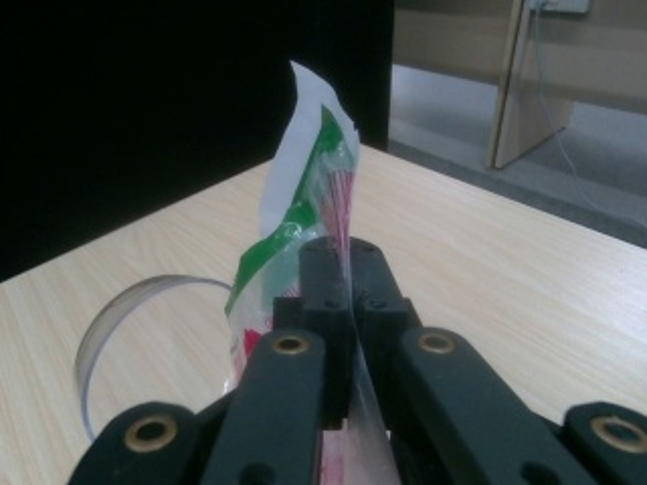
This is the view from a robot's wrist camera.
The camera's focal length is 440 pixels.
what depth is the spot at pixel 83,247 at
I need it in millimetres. 492
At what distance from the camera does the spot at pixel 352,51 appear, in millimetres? 1256
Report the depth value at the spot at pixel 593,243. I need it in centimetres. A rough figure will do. 44
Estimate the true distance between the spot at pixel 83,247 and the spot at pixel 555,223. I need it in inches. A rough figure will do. 20
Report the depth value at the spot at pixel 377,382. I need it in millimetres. 78
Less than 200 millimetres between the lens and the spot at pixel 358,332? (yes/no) yes
